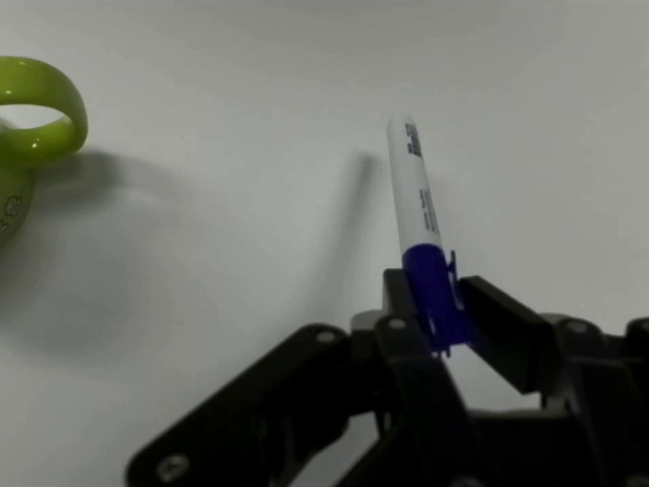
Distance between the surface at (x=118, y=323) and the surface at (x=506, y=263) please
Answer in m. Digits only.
0.20
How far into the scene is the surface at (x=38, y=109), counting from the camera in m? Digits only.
0.25
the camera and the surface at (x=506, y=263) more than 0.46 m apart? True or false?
False.
